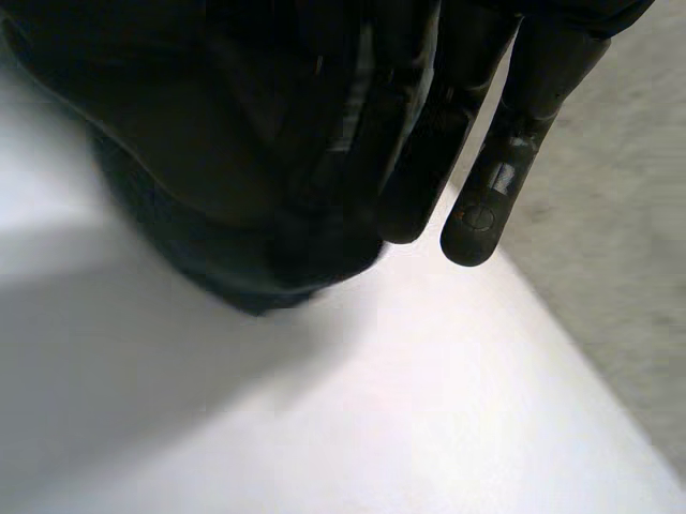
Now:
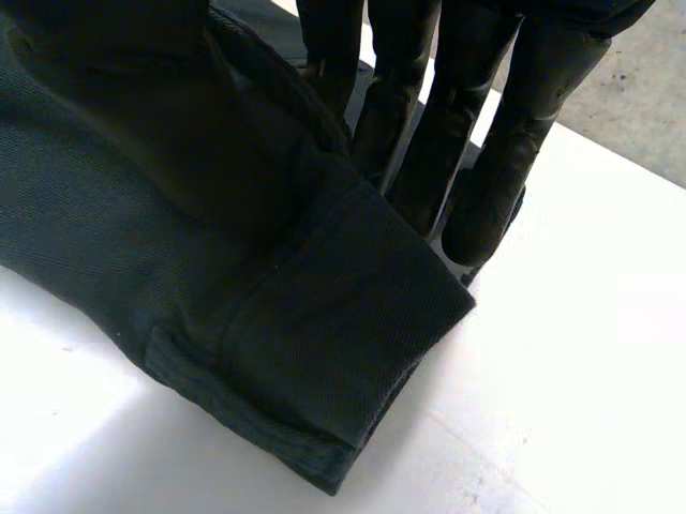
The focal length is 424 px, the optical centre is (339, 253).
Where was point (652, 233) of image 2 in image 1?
[518, 350]
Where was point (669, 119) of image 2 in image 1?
[564, 258]
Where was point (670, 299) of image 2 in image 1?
[510, 414]
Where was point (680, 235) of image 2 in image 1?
[538, 359]
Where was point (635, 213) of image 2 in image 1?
[511, 327]
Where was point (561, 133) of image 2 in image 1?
hidden
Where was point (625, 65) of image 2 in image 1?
[547, 200]
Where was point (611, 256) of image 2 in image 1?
[478, 360]
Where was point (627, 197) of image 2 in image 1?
[511, 311]
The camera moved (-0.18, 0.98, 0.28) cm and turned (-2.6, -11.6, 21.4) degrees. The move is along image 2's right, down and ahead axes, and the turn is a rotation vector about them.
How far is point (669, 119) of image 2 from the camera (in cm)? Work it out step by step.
Same point in image 1: (564, 258)
Lens distortion: small
With the camera's turn undone = (564, 258) rotated by (2.6, 11.6, -21.4) degrees = (668, 126)
Disparity in y = 126 - 119 = 7 px, too small to triangulate
Depth by eye ≈ 50.0 cm
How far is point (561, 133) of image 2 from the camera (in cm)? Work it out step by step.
Same point in image 1: hidden, so can't triangulate
Depth by eye ≈ 53.0 cm
